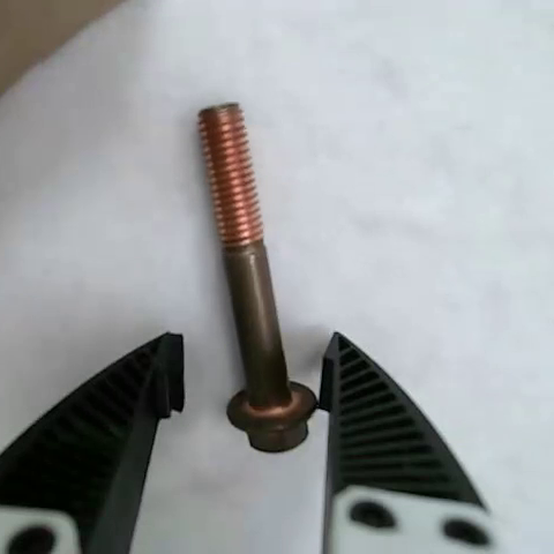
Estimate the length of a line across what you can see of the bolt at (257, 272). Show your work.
True size ≈ 7.9 cm
Edges: (241, 108), (276, 452)
Size in the image = √((276 − 241)² + (452 − 108)²) = 346 px
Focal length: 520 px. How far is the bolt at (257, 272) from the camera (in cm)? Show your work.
Distance from the camera = focal length × true size / size in the image = 520 × 7.9 / 346 = 11.9 cm
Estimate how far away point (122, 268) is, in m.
0.12
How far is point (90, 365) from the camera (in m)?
0.13
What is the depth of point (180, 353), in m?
0.13
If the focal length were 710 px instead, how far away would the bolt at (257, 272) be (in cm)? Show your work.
Distance from the camera = focal length × true size / size in the image = 710 × 7.9 / 346 = 16.2 cm
